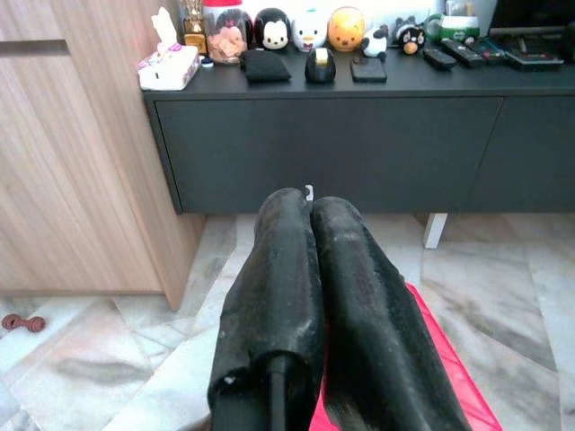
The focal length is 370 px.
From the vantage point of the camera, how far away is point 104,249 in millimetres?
855

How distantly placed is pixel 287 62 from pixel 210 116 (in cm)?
27.2

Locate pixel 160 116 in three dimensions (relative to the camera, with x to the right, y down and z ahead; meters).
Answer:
(-0.289, -0.215, 0.819)

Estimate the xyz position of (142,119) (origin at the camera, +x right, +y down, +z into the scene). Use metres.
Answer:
(-0.323, -0.203, 0.801)

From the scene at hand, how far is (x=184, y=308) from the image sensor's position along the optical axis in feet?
3.333

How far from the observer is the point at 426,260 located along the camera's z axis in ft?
3.733

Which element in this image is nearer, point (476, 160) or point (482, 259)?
point (476, 160)

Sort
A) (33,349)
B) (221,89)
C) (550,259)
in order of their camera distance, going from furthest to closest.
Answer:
(550,259) → (33,349) → (221,89)

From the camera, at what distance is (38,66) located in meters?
0.578

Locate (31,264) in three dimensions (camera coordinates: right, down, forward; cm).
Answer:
(-64.5, 13.8, 90.2)

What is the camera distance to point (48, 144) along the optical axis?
2.214ft

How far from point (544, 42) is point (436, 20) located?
0.928 ft

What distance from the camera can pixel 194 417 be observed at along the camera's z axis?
79.2cm

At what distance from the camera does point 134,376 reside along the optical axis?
2.840ft

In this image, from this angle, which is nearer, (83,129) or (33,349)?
(83,129)

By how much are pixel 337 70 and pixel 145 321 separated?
2.747 feet

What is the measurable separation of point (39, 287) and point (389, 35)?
1.220 m

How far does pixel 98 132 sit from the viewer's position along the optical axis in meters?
0.654

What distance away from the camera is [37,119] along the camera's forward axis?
643mm

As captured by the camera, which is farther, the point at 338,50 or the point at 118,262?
the point at 338,50

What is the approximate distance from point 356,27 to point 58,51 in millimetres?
727

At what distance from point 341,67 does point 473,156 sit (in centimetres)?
39.2

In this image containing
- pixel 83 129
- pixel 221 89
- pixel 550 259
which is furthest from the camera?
pixel 550 259
